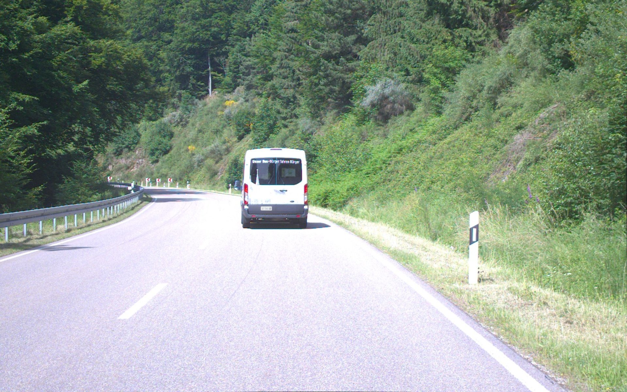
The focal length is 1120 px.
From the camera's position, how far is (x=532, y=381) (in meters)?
8.59

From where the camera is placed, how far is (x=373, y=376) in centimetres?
878

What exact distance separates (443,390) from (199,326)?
13.3 feet

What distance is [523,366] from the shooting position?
921 centimetres

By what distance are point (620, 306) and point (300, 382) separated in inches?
270

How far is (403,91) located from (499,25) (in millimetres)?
12713

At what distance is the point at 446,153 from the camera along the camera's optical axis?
4920 centimetres

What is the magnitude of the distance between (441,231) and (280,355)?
21.2m

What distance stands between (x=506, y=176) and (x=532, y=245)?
12989 mm

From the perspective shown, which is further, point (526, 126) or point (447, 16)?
point (447, 16)

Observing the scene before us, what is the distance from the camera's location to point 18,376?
865 centimetres

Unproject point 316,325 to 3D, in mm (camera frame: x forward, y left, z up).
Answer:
(11687, -56, -1382)

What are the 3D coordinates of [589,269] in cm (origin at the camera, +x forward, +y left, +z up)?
(1830, -455, -126)

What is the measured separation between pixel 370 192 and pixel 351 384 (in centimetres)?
4891

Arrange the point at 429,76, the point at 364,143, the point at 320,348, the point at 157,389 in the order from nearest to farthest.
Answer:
the point at 157,389, the point at 320,348, the point at 364,143, the point at 429,76

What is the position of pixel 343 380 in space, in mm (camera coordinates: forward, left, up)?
(8495, -244, -1419)

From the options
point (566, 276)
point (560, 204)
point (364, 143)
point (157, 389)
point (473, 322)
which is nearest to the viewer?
point (157, 389)

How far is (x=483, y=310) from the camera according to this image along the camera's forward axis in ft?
43.5

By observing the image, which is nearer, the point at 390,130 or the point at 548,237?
the point at 548,237

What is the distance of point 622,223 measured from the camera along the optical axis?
20.2 meters

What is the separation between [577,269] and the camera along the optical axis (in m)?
17.7

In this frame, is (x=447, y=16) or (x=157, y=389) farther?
(x=447, y=16)

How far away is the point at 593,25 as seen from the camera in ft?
127
